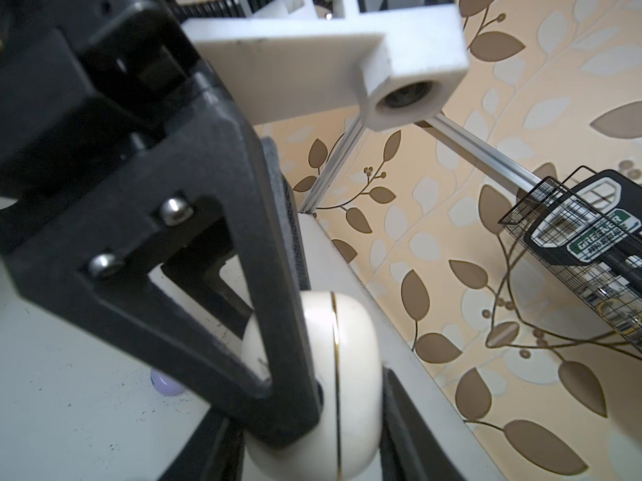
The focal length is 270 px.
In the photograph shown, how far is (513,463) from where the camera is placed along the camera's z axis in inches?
21.91

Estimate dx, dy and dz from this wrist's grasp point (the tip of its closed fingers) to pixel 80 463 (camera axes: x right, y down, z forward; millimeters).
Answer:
(-210, 137, 141)

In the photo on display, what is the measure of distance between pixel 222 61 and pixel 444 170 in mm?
676

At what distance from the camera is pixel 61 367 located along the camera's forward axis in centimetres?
27.2

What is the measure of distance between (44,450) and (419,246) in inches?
27.24

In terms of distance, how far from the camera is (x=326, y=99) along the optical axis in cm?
10.5

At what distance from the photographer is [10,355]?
25.6 cm

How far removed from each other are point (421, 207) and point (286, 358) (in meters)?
0.687

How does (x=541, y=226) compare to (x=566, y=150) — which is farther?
(x=566, y=150)

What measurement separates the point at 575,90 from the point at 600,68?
42 millimetres

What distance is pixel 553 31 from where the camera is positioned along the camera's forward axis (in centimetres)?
54.6

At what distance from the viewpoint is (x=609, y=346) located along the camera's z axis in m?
0.479

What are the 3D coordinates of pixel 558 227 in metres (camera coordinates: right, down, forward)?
(0.343, -0.019, 0.406)

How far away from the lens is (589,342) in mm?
495

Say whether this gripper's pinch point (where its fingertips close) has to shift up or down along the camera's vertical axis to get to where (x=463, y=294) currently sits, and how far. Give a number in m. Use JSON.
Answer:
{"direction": "down", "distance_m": 0.064}

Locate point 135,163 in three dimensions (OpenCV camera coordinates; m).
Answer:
(-0.043, -0.017, 0.060)

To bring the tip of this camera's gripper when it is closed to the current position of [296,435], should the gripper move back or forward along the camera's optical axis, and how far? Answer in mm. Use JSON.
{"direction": "back", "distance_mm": 22}

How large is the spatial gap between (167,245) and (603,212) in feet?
1.693

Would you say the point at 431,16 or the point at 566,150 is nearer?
the point at 431,16

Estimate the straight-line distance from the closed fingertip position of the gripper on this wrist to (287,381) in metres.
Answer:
0.028

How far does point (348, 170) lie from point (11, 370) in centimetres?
78.3

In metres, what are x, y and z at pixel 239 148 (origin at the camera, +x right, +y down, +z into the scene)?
(-0.019, -0.020, 0.061)

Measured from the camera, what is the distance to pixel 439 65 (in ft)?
0.264

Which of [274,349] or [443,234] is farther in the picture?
[443,234]

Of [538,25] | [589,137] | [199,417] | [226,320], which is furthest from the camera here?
[538,25]

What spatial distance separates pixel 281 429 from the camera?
73 millimetres

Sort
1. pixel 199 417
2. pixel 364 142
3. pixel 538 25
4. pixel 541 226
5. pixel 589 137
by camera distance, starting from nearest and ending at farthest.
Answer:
1. pixel 199 417
2. pixel 541 226
3. pixel 589 137
4. pixel 538 25
5. pixel 364 142
